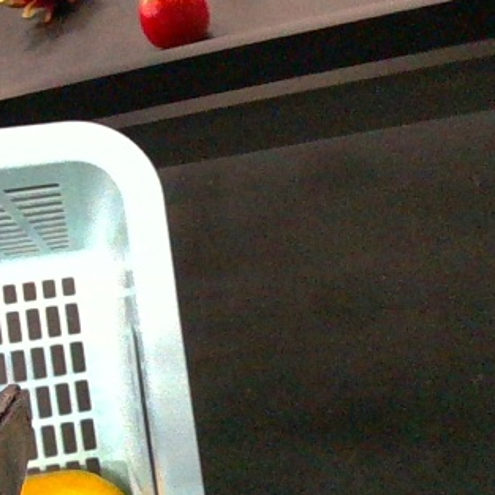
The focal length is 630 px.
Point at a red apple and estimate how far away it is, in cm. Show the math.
Pixel: (173, 5)
Edge pixels: (139, 18), (205, 2)
Size in the image = √((205 - 139)² + (18 - 2)²) = 68 px
Real size ≈ 8.9 cm
Depth = focal length × real size / size in the image = 630 × 8.9 / 68 = 82.5 cm
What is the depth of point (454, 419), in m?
0.465
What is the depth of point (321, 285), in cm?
56.0
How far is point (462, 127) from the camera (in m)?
0.613
